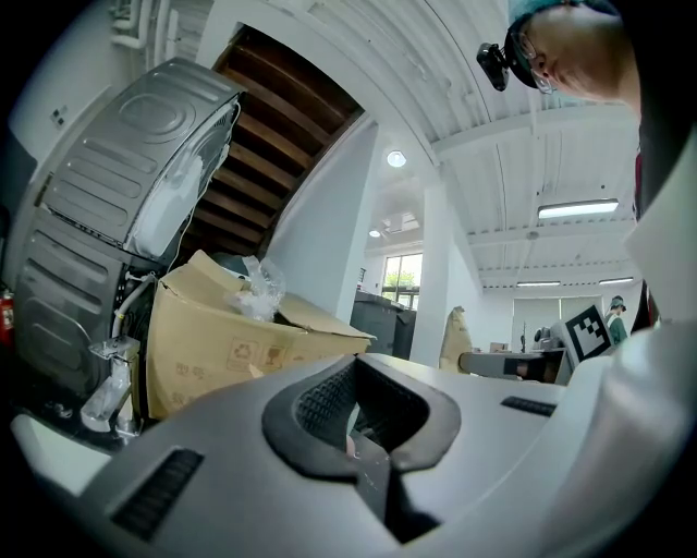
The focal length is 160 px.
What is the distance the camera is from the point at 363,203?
87.5cm

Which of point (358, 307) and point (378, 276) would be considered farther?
point (378, 276)

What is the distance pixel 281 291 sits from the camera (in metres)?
0.469

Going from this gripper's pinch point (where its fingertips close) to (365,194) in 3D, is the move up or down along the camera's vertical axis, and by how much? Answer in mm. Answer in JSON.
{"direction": "up", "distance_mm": 529}

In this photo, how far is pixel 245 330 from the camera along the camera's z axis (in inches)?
10.65

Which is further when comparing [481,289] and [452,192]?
[481,289]

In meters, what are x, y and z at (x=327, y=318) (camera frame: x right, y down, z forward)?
(-0.080, 0.149, 0.566)

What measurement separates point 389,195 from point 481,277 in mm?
3394

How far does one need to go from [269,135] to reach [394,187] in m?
3.044

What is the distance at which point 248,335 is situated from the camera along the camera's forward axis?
10.80 inches

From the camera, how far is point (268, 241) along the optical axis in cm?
189.4

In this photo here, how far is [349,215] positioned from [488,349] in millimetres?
6638

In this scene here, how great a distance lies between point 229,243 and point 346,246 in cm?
179.0

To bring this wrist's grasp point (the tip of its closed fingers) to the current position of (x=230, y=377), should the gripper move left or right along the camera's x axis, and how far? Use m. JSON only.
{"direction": "left", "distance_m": 0.242}

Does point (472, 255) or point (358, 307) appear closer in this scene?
point (358, 307)

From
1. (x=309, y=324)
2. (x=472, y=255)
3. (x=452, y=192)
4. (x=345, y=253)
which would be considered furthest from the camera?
(x=472, y=255)

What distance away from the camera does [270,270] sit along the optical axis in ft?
1.497

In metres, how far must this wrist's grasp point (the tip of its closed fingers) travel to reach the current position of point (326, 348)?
0.307

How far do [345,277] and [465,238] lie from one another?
2675 millimetres

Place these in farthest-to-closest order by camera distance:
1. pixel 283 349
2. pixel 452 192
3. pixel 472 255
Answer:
pixel 472 255, pixel 452 192, pixel 283 349

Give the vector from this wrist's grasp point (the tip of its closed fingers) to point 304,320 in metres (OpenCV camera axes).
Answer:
(-0.128, 0.063, 0.304)

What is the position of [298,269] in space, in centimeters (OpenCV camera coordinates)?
(-35.8, -4.7, 112.2)

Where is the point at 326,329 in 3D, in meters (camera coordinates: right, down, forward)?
(-0.060, 0.133, 0.398)

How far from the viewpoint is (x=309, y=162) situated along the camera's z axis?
138.0 centimetres

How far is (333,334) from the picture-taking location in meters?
0.395

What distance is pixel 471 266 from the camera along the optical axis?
10.746 feet

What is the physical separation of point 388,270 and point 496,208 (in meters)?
3.094
